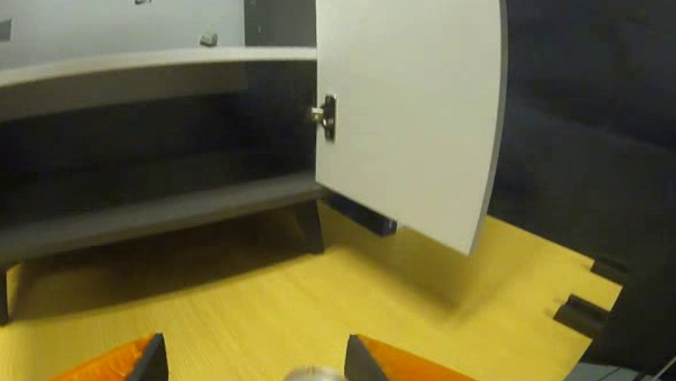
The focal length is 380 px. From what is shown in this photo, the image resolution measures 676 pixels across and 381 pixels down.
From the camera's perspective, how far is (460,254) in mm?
529

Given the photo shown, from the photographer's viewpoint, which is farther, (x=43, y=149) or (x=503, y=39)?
(x=43, y=149)

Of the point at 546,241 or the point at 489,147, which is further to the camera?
the point at 546,241

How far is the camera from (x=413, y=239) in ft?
1.858

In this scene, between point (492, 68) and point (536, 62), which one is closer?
point (492, 68)

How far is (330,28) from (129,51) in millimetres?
354

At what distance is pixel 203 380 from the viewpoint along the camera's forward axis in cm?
28.2

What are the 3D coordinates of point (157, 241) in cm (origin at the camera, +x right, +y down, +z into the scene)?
(-26.8, 9.0, 50.1)

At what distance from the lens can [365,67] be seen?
361mm

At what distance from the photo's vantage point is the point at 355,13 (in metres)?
0.349

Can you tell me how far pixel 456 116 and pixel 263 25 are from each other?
1.301 ft

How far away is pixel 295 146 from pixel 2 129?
0.472 metres

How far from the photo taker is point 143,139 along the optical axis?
0.549 metres

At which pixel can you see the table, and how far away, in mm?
[211,308], 381 mm

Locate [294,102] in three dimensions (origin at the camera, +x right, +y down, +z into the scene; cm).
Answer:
(-5.7, -13.9, 49.6)

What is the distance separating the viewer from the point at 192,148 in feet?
1.953

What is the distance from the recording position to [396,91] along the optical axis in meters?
0.337

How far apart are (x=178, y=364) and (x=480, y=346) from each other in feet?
1.024
